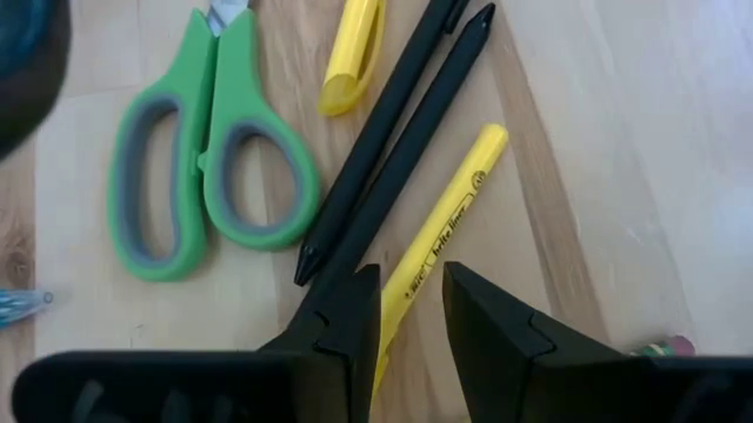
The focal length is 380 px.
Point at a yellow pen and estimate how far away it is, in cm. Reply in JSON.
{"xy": [361, 21], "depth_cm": 13.9}
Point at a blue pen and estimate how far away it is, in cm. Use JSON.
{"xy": [21, 301], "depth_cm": 13.5}
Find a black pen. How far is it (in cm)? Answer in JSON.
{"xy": [351, 187], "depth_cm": 13.1}
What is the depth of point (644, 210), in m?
0.134
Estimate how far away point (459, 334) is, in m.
0.089
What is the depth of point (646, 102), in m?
0.141
